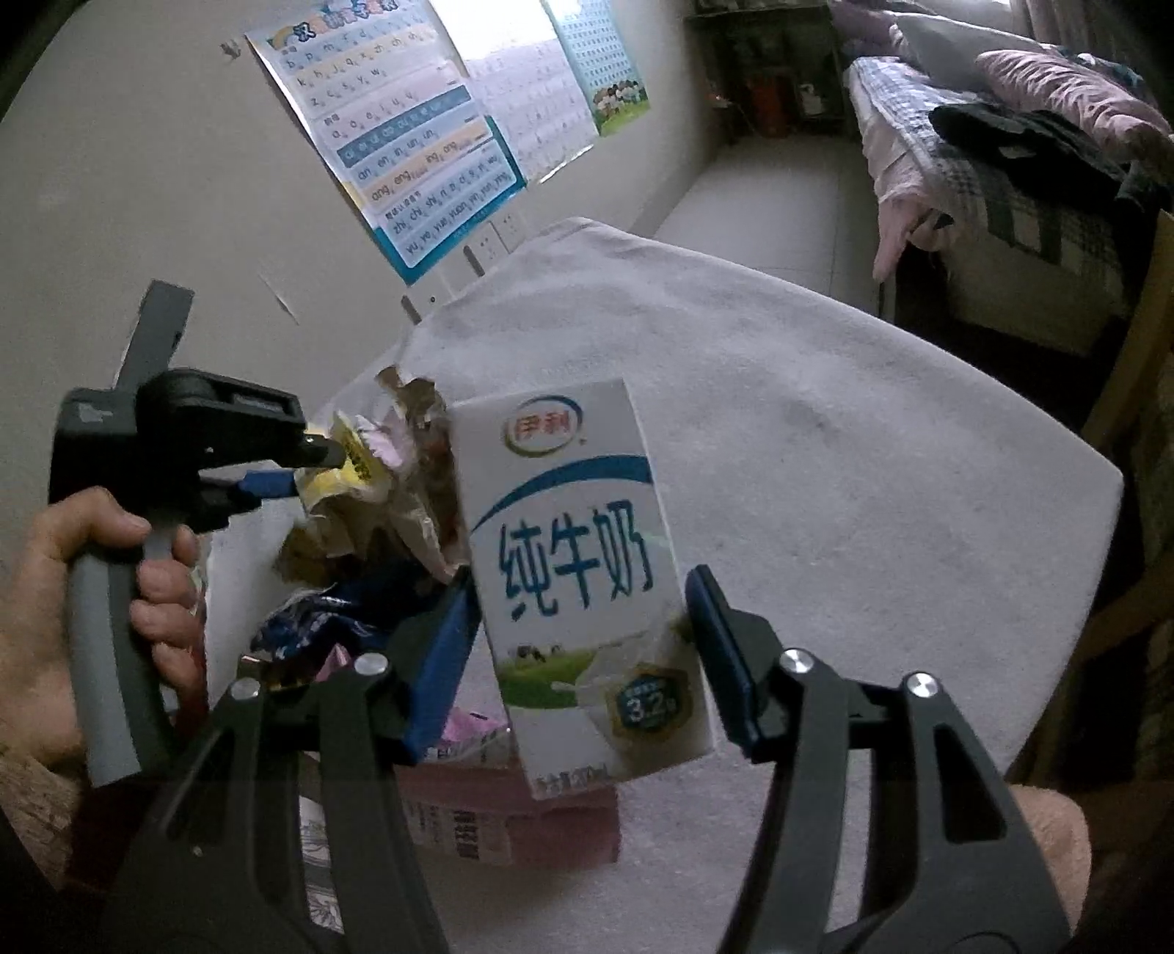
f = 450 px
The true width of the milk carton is 4.5 cm.
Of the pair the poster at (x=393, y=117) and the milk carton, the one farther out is the poster.
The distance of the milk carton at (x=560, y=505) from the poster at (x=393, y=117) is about 82.3 cm.
